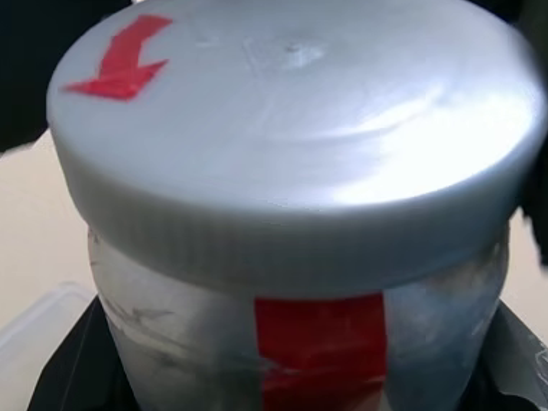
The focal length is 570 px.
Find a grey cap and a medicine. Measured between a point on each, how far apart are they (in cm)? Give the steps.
Grey cap: at (332, 135), depth ≈ 5.7 cm
Medicine: at (297, 153), depth ≈ 5.6 cm
Offset across the image ≈ 0.4 cm
Depth offset = 5.7 - 5.6 = 0.1 cm
Total distance = √(offset across the image² + depth offset²) = √(0.4² + 0.1²) = 0.4 cm
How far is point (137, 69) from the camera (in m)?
0.069
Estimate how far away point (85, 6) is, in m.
0.111
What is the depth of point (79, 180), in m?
0.061
